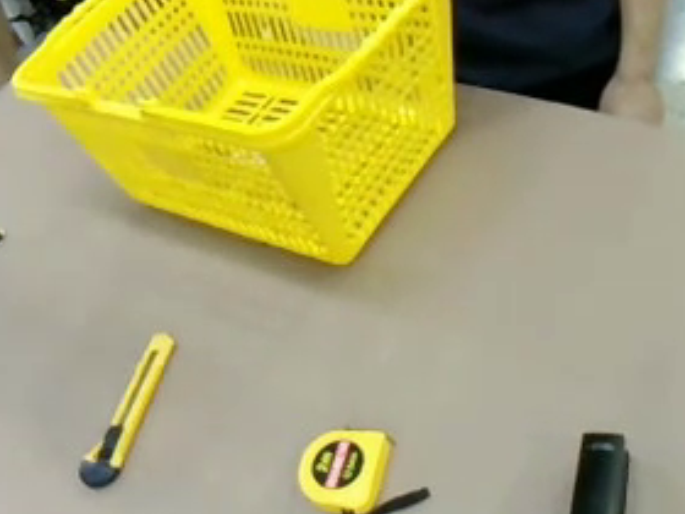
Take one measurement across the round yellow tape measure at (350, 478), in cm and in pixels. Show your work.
True size ≈ 6.1 cm
Edge pixels: (309, 499), (388, 460)
Size in pixels = sqrt((388 - 309)^2 + (499 - 460)^2) = 88 px
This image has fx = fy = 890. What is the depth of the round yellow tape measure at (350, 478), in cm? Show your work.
Distance = focal length * true size / size in pixels = 890 * 6.1 / 88 = 61.7 cm
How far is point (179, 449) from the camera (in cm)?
67.2
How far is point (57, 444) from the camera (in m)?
0.701
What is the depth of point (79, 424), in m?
0.708
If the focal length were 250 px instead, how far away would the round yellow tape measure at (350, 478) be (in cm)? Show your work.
Distance = focal length * true size / size in pixels = 250 * 6.1 / 88 = 17.3 cm
